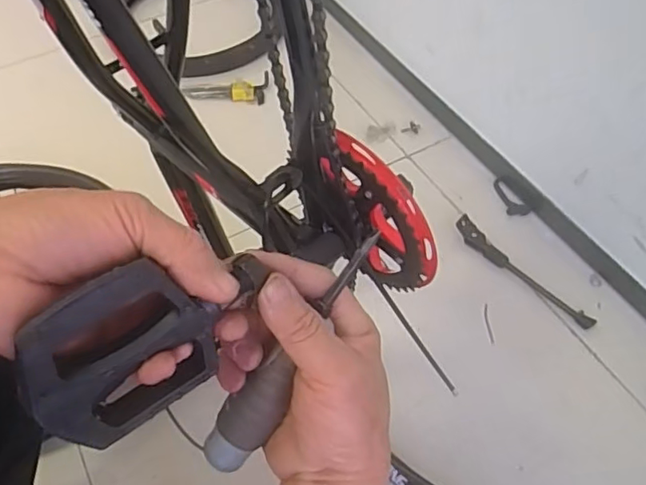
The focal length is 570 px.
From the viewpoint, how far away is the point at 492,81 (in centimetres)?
107.1

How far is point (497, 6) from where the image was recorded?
99.5 centimetres

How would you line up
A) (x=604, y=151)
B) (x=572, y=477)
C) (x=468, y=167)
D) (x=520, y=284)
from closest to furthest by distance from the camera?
(x=572, y=477) → (x=604, y=151) → (x=520, y=284) → (x=468, y=167)

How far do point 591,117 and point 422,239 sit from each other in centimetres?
62.3

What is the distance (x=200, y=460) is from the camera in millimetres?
851

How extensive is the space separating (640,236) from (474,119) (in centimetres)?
39.5

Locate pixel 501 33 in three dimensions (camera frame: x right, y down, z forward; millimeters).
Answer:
(317, -371, 1013)

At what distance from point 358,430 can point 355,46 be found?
45.21 inches

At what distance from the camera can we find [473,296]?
98.5 cm

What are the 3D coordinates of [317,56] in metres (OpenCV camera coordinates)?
(-0.003, -0.122, 0.374)

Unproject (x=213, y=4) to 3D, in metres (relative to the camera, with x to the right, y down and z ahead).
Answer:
(-0.303, -0.661, 1.585)

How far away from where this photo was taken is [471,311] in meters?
0.97

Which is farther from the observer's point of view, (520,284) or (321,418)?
(520,284)

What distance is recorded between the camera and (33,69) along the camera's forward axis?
4.888ft

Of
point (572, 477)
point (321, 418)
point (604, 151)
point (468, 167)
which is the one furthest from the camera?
point (468, 167)

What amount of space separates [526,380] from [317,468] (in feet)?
2.24

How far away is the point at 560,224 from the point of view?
1.04 metres

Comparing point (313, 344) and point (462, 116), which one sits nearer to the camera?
point (313, 344)

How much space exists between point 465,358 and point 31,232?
2.581 ft

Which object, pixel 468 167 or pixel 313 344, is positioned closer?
pixel 313 344

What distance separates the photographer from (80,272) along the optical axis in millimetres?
259

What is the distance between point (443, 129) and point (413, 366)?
54.3 centimetres

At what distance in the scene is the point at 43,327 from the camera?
239 mm
